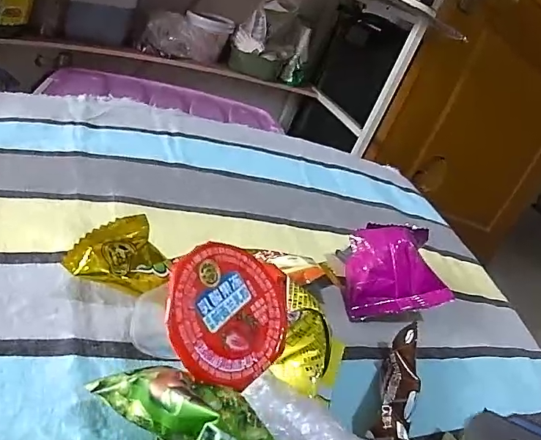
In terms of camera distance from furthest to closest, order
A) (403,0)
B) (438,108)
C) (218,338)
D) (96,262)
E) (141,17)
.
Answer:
1. (438,108)
2. (141,17)
3. (403,0)
4. (96,262)
5. (218,338)

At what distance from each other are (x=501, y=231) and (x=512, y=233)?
3.687 ft

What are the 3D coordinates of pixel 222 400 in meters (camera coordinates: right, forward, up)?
(-0.012, 0.113, -0.048)

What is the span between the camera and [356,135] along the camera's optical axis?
1079 mm

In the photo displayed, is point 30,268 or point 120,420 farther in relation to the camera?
point 30,268

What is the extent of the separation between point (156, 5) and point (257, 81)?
344 mm

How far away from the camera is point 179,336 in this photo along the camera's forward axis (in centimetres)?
12.3

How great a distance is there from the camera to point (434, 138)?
1234 millimetres

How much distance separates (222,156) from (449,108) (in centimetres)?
104.3

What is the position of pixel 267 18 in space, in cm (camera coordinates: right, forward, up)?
(0.8, 103.5, 50.1)

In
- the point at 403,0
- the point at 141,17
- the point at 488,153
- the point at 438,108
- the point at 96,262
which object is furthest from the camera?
the point at 488,153

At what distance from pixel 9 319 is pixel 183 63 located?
1.006 metres

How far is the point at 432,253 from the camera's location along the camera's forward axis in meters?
0.344

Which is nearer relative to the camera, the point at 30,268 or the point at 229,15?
the point at 30,268

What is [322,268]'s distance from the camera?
21.7 cm

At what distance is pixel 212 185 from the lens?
11.47 inches

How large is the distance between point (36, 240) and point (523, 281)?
7.288 ft

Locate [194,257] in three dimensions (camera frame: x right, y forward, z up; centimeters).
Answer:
(-2.3, 13.5, -1.1)

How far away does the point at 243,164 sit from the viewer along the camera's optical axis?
33.5 cm

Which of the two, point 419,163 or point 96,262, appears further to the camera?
point 419,163

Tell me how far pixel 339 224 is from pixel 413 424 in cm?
16.0

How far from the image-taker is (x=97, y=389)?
113 millimetres

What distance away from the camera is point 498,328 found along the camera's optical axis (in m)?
0.295
